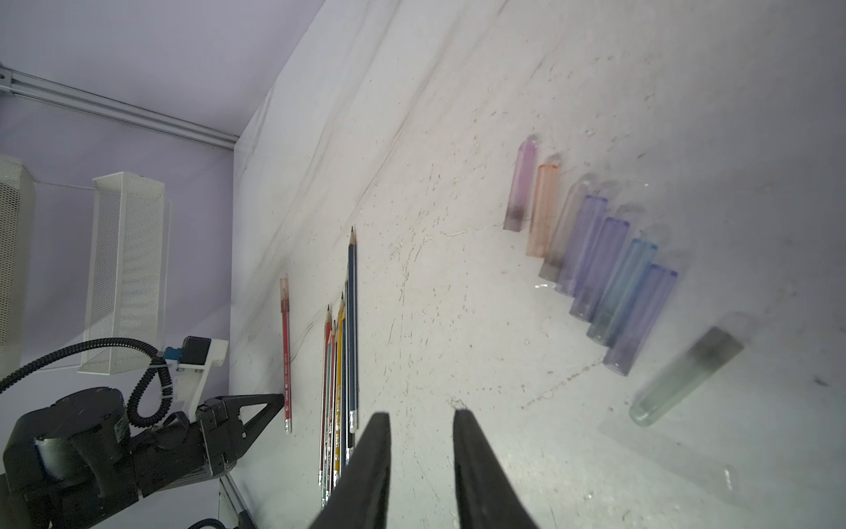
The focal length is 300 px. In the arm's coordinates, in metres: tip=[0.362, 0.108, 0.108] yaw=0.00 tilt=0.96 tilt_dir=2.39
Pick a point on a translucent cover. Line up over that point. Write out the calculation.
Translucent cover: at (284, 288)
Where the gripper would land: (548, 376)
Offset right in the picture ~ -0.383 m
Offset up in the picture ~ 0.052 m
Picture right, in the arm's axes = (cos(yaw), sin(yaw)) = (cos(0.00), sin(0.00)) = (1.000, 0.000)
Picture up, in the arm's axes = (-sin(yaw), cos(yaw)) = (0.000, 1.000)
Move = offset right * picture right + offset up * picture up = -0.383 * (1.000, 0.000) + 0.052 * (0.000, 1.000) = (-0.383, 0.052) m
Goal = tip + move = (0.362, 0.108) + (-0.383, 0.052) = (-0.021, 0.160) m
Distance to move = sqrt((-0.383)**2 + 0.052**2) = 0.387 m
Lined up before the move (within 0.02 m)? 0.387 >= 0.02, so no
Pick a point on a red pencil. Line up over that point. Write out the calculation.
Red pencil: at (286, 356)
Where the gripper would land: (548, 376)
Offset right in the picture ~ -0.368 m
Offset up in the picture ~ -0.038 m (as if seen from straight overhead; perspective puts the point's pixel above the landing spot)
Picture right, in the arm's axes = (cos(yaw), sin(yaw)) = (cos(0.00), sin(0.00)) = (1.000, 0.000)
Picture up, in the arm's axes = (-sin(yaw), cos(yaw)) = (0.000, 1.000)
Move = offset right * picture right + offset up * picture up = -0.368 * (1.000, 0.000) + (-0.038) * (0.000, 1.000) = (-0.368, -0.038) m
Goal = tip + move = (0.362, 0.108) + (-0.368, -0.038) = (-0.006, 0.070) m
Distance to move = sqrt((-0.368)**2 + (-0.038)**2) = 0.370 m
Lined up before the move (within 0.02 m)? 0.370 >= 0.02, so no
